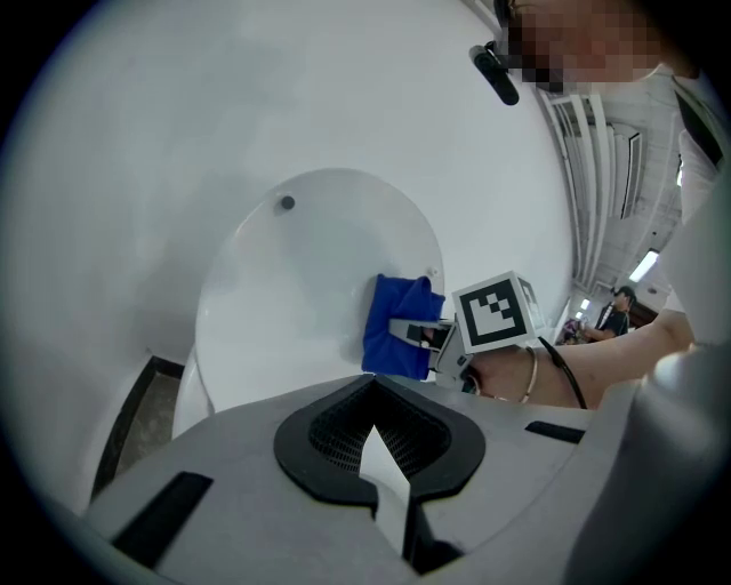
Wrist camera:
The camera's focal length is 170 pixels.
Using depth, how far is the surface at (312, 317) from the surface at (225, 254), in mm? Roughly 145 millimeters.
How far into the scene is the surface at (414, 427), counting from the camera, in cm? It's roughly 6.5 centimeters from the lens.
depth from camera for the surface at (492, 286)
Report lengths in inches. Somewhere near 5.7 inches.
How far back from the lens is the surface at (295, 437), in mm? 43 millimeters or so.
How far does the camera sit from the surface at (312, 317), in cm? Depth: 24.8 centimeters.
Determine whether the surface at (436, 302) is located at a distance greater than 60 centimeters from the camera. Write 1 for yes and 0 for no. 0
